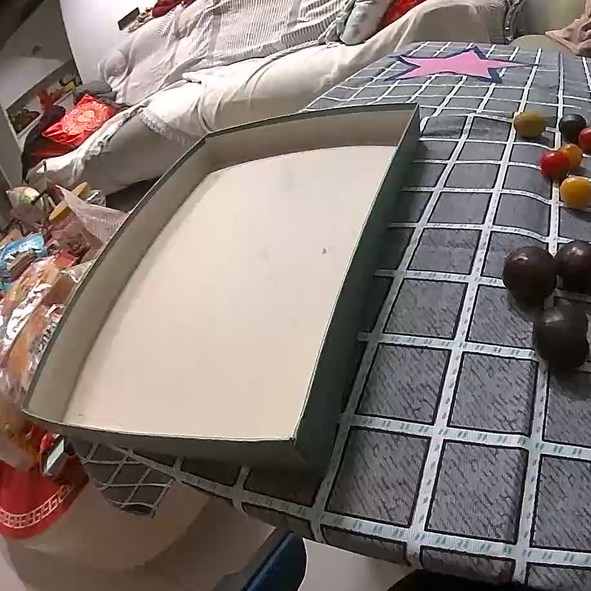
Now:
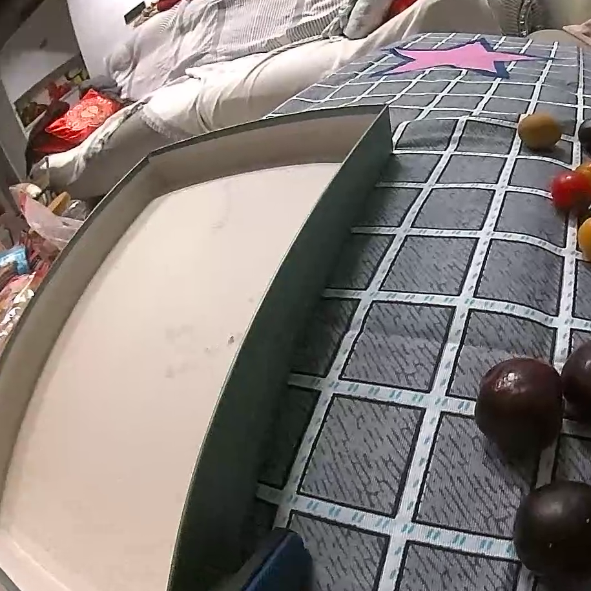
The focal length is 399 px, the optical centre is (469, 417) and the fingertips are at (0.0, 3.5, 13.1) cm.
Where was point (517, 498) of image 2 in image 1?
[532, 327]
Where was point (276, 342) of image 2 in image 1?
[369, 249]
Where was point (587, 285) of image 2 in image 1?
[567, 221]
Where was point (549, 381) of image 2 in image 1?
[547, 259]
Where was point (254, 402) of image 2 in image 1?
[359, 283]
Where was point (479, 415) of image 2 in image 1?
[504, 281]
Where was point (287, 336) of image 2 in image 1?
[374, 246]
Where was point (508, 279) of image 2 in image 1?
[515, 215]
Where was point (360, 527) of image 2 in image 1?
[429, 346]
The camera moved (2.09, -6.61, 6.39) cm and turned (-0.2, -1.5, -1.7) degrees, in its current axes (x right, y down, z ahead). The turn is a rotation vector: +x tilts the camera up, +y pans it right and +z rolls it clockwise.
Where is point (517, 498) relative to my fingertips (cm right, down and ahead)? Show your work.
In image 1: (532, 327)
Lens distortion: small
Corrected for the turn = (532, 327) rotated by (0.2, 1.5, 1.7) degrees = (545, 327)
Shift in y = 327 - 498 = -171 px
Pixels from centre = 327 - 417 = -90 px
Depth = (focal length · move down - pixels from centre · move ahead) / shift = (399 · (-6.61) - (-90) · 6.39) / (-171) = (-2637.39 - (-575.1)) / (-171) = -2062.29 / (-171) = 12.1 cm
Right of the camera = (x - centre x) · depth / focal length = (517 - 469) · 12.1 / 399 = 1.5 cm
Down from the camera = (y - centre y) · depth / focal length = (498 - 417) · 12.1 / 399 = 2.5 cm
Offset = (right, down, depth) - fingertips = (1.5, 2.5, 12.1) - (0.0, 3.5, 13.1) = (1.5, -1.0, -1.0) cm
Between the fingers? maybe
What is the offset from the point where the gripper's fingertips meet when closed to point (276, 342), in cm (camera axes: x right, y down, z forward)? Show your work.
In image 1: (369, 249)
Lens distortion: noticeable, but triangulation still works here
Corrected for the turn = (369, 249) rotated by (0.2, 1.5, 1.7) degrees = (385, 246)
Shift in x = 385 - 276 = 109 px
Pixels from centre = 385 - 469 = -84 px
Depth = (focal length · move right - pixels from centre · move ahead) / shift = (399 · 2.09 - (-84) · 6.39) / 109 = (833.91 - (-536.76)) / 109 = 1370.67 / 109 = 12.6 cm
Right of the camera ≈ -6.8 cm
Down from the camera ≈ -2.6 cm
Offset = (right, down, depth) - fingertips = (-6.8, -2.6, 12.6) - (0.0, 3.5, 13.1) = (-6.8, -6.1, -0.5) cm
Between the fingers? no
